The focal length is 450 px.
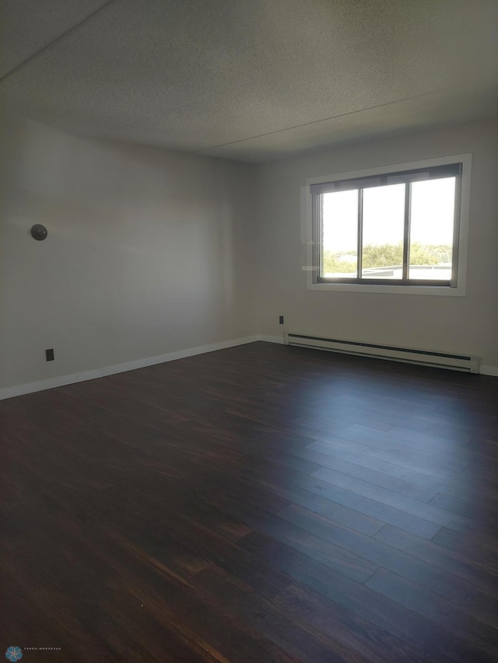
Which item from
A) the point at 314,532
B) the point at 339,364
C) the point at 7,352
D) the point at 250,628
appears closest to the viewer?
the point at 250,628

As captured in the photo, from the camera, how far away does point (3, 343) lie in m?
3.89

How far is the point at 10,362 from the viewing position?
395cm

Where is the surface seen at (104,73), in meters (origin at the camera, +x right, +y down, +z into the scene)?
(-0.92, -1.64, 2.88)

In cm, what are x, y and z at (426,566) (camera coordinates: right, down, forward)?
(69, 92, 177)

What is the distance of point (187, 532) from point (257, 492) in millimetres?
452

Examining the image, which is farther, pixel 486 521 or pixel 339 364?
pixel 339 364

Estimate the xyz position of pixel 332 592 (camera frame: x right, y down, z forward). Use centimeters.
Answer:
(30, 95, 164)

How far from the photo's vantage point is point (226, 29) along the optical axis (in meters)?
2.34

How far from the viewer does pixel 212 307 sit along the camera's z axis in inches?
224

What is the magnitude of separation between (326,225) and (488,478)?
3707mm

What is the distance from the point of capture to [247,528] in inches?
79.7

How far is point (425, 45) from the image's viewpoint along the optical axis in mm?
2580

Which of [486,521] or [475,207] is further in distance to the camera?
[475,207]

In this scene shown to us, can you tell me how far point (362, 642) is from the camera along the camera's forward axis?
4.67 ft

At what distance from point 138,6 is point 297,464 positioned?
2.48m

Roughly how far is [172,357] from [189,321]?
0.49 m

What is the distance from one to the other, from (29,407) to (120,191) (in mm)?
2292

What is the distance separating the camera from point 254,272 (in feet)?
20.4

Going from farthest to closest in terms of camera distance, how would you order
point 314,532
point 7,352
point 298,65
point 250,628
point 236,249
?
1. point 236,249
2. point 7,352
3. point 298,65
4. point 314,532
5. point 250,628

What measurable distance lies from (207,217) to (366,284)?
206 cm

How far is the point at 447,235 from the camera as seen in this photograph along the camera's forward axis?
4.51 metres
